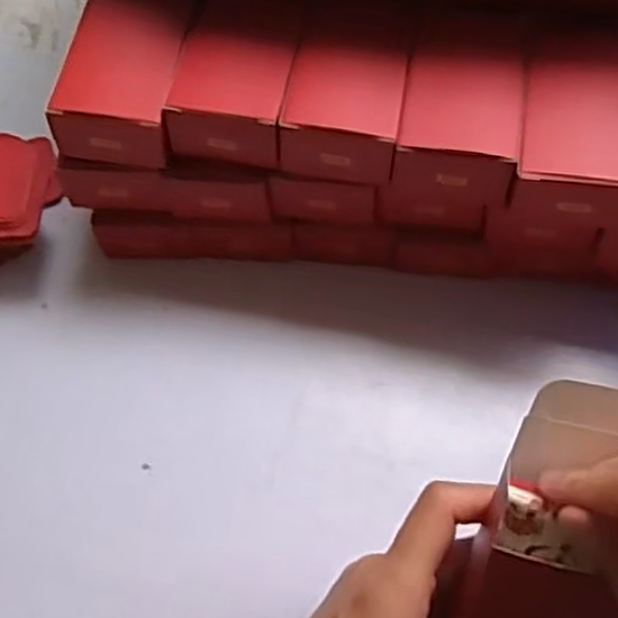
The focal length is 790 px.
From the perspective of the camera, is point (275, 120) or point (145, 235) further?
point (145, 235)

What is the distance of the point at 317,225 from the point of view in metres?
0.399

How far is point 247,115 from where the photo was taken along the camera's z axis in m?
0.351

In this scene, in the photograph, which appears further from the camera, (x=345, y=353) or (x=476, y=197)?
(x=345, y=353)

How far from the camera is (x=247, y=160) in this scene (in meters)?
0.371

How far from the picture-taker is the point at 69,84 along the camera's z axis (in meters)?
0.360

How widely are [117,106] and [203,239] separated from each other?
0.084 metres

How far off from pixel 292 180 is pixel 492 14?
0.123m

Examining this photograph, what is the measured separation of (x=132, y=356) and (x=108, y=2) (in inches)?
6.90

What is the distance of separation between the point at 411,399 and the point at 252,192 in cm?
12.7

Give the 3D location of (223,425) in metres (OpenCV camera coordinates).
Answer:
(-0.041, 0.056, 0.380)

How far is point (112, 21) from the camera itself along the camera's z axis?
15.26 inches

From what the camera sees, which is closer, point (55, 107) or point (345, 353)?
point (55, 107)

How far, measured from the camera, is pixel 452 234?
0.394 metres

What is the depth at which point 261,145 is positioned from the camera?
359 millimetres

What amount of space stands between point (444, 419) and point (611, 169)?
0.134 meters

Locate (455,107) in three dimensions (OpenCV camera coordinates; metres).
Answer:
(0.065, -0.089, 0.352)

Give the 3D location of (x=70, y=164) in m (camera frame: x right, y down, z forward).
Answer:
(-0.115, -0.070, 0.386)

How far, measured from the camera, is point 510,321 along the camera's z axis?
41.3 centimetres

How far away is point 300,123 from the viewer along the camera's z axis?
34.6cm

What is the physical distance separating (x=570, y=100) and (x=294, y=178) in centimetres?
12.7
